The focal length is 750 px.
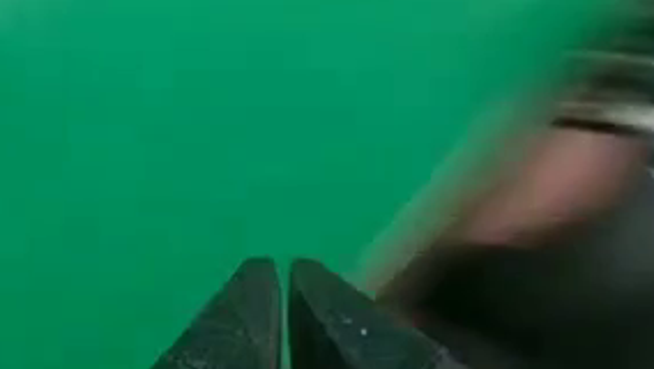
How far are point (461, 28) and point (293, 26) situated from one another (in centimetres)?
8.7

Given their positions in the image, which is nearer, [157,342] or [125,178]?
[125,178]

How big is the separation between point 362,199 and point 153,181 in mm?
101

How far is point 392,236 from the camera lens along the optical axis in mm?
355

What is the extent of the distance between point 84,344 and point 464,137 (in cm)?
19.6

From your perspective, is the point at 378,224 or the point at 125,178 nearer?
the point at 125,178

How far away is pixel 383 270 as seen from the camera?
0.36 m

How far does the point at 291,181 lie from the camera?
12.42 inches

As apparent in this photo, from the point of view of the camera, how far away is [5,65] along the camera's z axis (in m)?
0.24

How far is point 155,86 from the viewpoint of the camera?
27.1 cm

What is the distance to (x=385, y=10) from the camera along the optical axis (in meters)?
0.32

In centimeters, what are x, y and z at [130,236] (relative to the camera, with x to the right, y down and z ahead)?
(-7.6, 2.0, 28.1)

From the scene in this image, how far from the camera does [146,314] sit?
294 mm

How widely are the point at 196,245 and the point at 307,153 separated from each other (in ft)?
0.20

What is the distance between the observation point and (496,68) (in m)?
0.36

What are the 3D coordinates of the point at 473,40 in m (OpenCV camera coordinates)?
(0.065, -0.066, 0.350)

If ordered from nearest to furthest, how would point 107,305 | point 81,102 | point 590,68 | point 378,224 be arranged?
point 81,102 < point 107,305 < point 378,224 < point 590,68

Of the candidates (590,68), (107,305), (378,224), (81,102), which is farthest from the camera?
(590,68)

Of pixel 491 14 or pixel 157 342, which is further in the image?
pixel 491 14

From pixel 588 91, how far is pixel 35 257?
0.887ft

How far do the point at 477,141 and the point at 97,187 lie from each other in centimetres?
18.6

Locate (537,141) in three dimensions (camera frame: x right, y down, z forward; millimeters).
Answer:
(104, -22, 393)

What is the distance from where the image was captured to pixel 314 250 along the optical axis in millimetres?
332
